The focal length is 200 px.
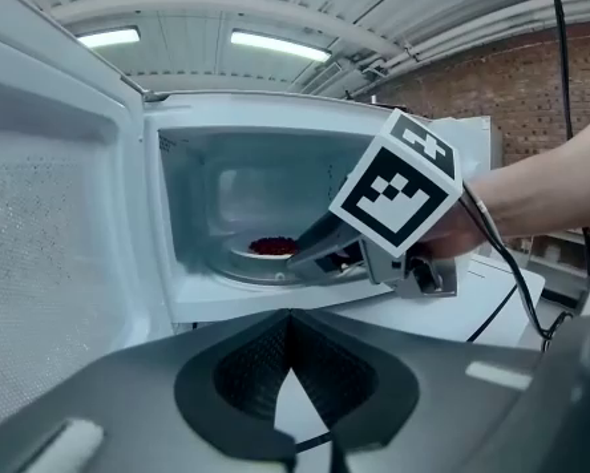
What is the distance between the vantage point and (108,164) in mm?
100

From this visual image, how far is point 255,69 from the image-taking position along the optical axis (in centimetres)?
265.0

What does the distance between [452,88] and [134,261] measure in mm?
2919

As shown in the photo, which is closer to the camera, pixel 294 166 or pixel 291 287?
pixel 291 287

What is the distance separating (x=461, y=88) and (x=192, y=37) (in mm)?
3308

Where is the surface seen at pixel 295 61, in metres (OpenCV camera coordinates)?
(0.021, -2.715, 2.446)

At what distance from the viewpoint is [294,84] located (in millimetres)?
3131

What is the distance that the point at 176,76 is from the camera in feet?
8.035

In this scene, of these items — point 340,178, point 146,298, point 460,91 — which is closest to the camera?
point 146,298

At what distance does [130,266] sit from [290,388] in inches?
6.62

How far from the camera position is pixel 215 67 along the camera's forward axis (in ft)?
7.941

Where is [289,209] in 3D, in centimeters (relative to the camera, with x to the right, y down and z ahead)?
(-1.5, -6.7, 48.6)

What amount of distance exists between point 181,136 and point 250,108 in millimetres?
89

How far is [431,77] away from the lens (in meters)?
1.743

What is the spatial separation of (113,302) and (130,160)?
0.106 meters

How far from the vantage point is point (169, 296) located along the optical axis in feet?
0.622

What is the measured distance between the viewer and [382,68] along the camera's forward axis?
2.135 metres

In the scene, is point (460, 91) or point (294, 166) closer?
point (294, 166)

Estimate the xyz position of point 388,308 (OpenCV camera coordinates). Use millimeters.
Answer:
(120, 96, 243)

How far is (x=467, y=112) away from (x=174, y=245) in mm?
2687

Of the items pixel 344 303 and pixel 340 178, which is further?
pixel 340 178

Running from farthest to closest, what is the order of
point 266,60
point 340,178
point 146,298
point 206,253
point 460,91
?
point 266,60
point 460,91
point 340,178
point 206,253
point 146,298

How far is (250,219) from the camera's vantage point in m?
0.469
